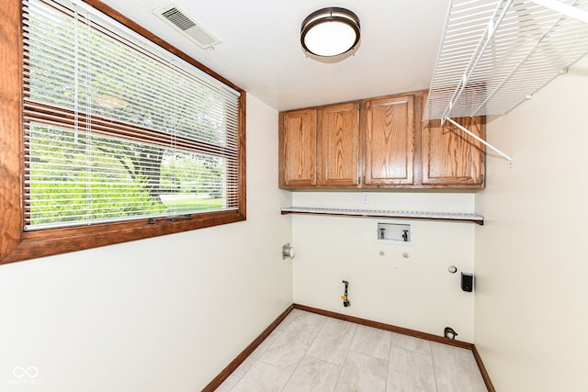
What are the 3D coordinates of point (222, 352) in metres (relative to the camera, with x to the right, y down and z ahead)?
(-0.56, 1.23, 1.89)

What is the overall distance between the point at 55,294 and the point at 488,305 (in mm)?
2664

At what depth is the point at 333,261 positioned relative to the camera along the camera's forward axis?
9.08 ft

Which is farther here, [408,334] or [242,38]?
[408,334]

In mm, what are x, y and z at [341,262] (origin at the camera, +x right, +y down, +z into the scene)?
(537, 751, 2730)

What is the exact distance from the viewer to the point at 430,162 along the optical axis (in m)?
2.09

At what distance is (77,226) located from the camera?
3.55 ft

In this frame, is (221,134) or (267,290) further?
(267,290)

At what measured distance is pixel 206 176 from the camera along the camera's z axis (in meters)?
1.77

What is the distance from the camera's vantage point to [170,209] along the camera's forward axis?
151 centimetres

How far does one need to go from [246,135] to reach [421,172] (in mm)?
1584

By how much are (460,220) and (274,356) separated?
203cm

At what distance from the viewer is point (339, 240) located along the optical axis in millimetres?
2734

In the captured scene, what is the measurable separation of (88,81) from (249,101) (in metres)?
1.27

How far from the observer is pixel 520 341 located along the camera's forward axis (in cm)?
133

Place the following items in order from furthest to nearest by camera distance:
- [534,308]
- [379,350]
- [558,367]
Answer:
[379,350] → [534,308] → [558,367]

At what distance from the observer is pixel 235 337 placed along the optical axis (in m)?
2.02

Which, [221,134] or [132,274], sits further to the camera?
[221,134]

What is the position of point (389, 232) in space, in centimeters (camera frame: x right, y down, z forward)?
(101, 39, 255)

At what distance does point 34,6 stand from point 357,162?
7.13 ft

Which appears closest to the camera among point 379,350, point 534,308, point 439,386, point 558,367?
point 558,367

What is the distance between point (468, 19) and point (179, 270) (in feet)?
6.25

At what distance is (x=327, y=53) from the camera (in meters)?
1.35
